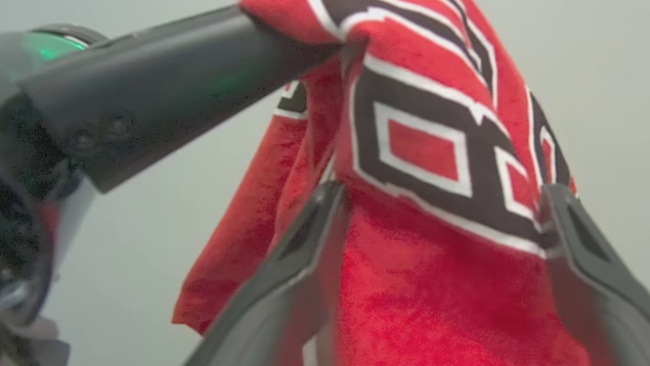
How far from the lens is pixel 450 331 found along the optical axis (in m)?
0.106

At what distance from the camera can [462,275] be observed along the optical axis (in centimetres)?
10.9

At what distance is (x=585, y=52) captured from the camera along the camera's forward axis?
0.553m

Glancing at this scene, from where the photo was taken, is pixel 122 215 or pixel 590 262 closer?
pixel 590 262

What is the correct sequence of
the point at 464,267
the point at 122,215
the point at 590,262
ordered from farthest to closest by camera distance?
1. the point at 122,215
2. the point at 464,267
3. the point at 590,262

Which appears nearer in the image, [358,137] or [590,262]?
[590,262]

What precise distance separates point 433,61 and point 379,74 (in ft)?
0.043

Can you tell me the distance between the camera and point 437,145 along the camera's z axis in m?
0.108

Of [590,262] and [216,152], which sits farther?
[216,152]

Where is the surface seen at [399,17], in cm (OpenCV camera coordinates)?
(1.8, -4.0, 11.2)

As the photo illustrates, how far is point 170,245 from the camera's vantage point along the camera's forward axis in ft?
2.132

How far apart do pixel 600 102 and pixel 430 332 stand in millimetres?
579

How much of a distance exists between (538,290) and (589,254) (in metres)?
0.026

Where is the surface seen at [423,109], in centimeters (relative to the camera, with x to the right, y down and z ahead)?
(2.3, -1.7, 11.0)

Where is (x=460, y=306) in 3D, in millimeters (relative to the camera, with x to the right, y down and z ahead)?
(31, 28, 108)

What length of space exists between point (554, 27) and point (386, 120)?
22.43 inches

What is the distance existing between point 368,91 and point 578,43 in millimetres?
563

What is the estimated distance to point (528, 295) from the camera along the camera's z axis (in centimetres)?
10.6

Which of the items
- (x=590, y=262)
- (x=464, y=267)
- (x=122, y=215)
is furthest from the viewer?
(x=122, y=215)

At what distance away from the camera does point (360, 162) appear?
0.372ft

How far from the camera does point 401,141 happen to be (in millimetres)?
110

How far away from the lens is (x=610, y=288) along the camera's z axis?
7.3 cm

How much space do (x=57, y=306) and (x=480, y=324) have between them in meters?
0.579
